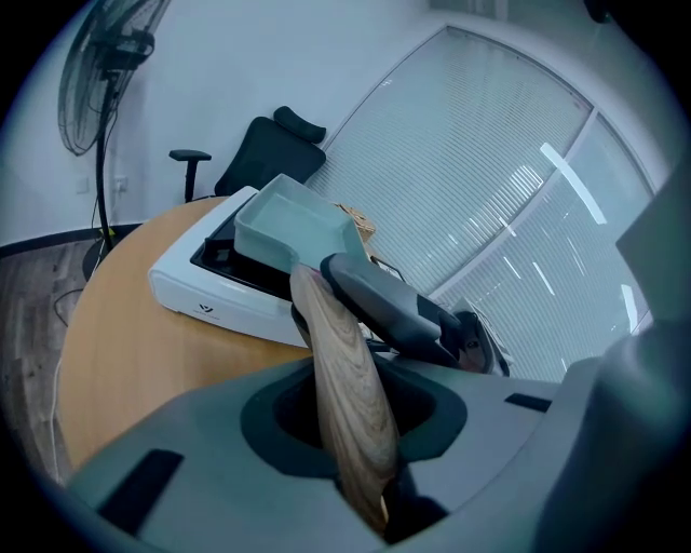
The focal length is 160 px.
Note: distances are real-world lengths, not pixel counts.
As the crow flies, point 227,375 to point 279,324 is 80 millimeters.
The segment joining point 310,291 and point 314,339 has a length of 29 millimeters.
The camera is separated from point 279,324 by 157 millimeters.
